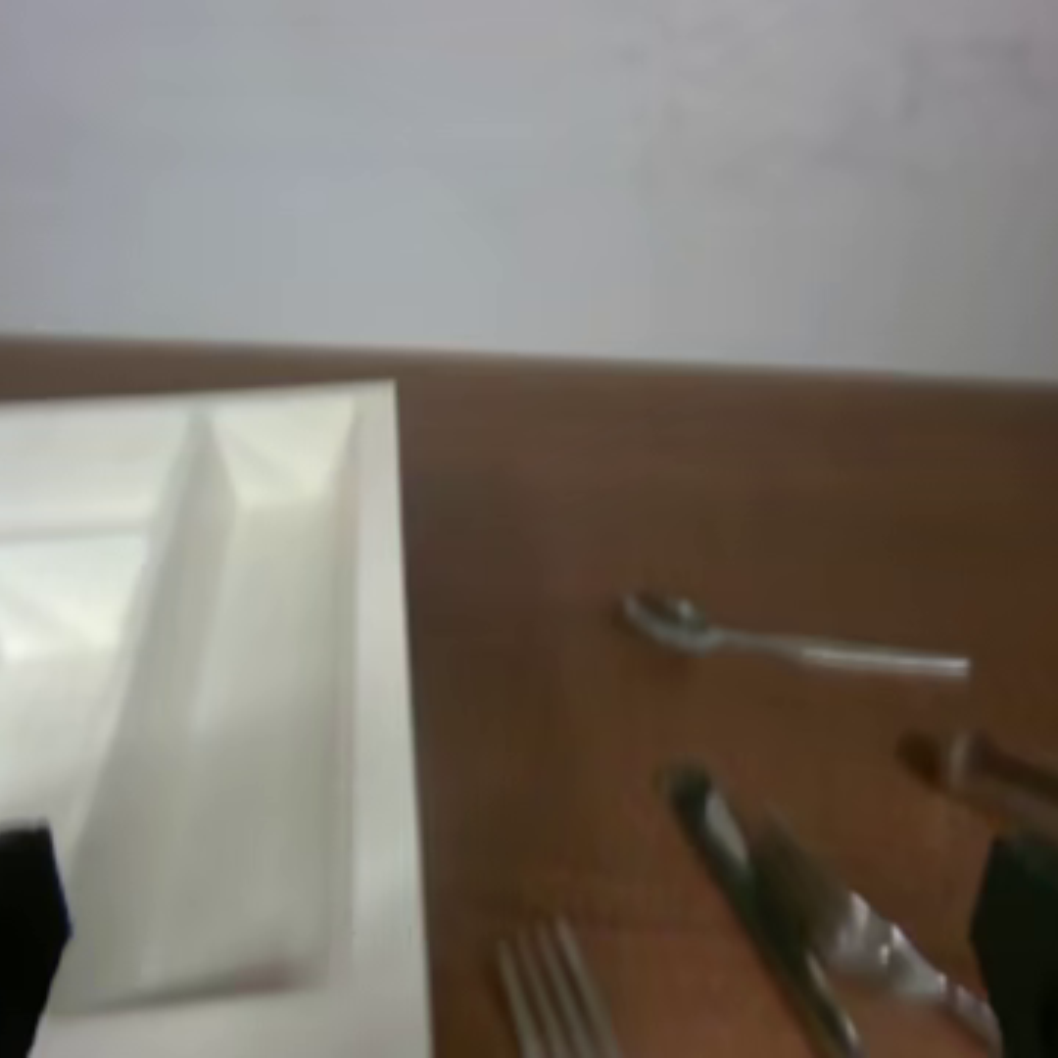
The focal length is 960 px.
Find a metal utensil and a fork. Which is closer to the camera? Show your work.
Metal utensil: at (665, 615), depth ≈ 40.5 cm
Fork: at (559, 1015), depth ≈ 26.3 cm
Compare the depths: 26.3 < 40.5
Closer: fork
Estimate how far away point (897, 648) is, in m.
0.389
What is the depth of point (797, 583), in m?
0.425
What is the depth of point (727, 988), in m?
0.269
